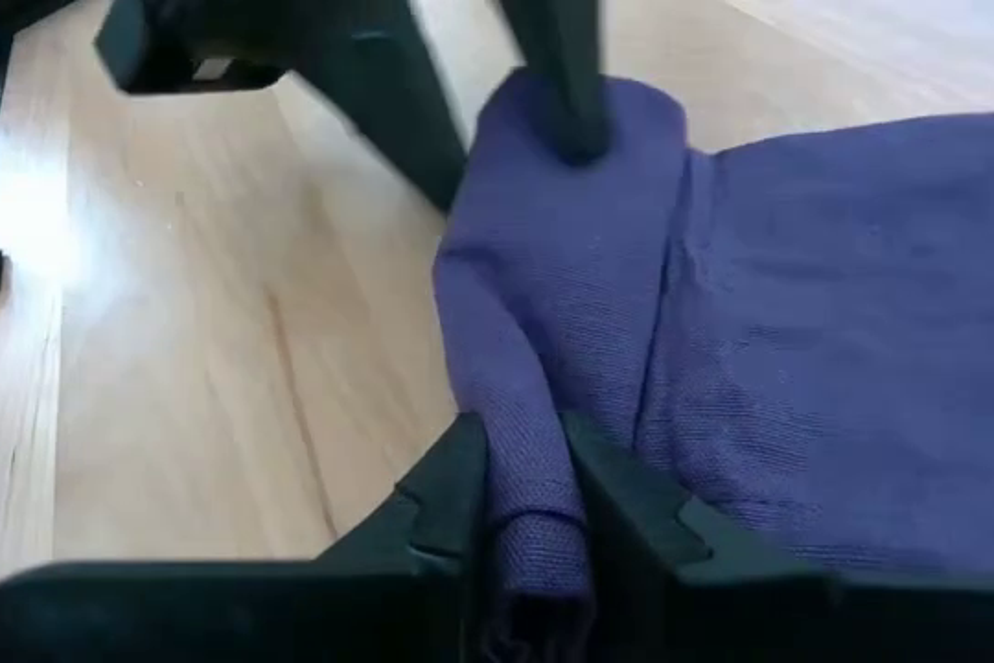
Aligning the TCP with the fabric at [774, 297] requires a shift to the right.
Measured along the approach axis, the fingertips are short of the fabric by 2.8 centimeters.
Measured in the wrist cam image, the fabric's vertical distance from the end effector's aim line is 1.8 centimeters up.
